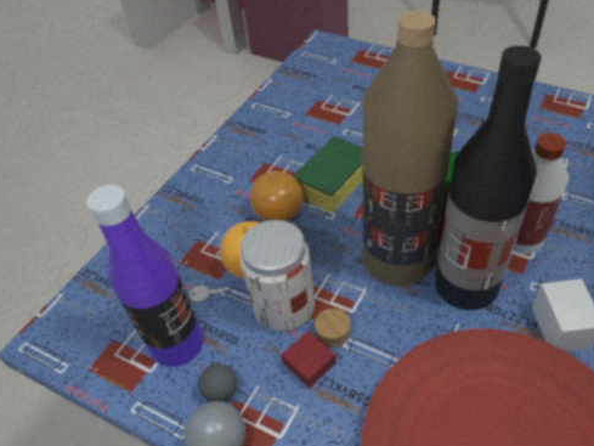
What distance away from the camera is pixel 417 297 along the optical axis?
2.134 feet

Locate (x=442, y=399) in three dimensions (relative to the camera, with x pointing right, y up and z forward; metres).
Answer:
(0.148, -0.179, 0.560)

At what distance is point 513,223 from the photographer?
52.8cm

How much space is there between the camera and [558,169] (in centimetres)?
59.4

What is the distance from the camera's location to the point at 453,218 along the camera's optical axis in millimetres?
550

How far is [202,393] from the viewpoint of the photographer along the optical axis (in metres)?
0.566

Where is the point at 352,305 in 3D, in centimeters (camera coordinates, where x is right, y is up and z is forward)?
(6.5, -9.6, 65.1)

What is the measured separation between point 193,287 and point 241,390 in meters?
0.153

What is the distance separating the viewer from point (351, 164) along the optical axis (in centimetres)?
75.8

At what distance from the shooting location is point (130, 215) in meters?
0.482

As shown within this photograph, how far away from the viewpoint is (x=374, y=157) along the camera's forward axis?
537 millimetres
